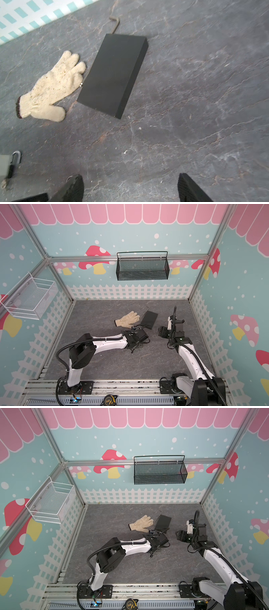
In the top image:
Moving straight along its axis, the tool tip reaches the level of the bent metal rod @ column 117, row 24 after 31.8cm.
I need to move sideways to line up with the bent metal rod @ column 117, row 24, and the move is 2.8cm left.
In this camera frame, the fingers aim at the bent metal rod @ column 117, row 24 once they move up.
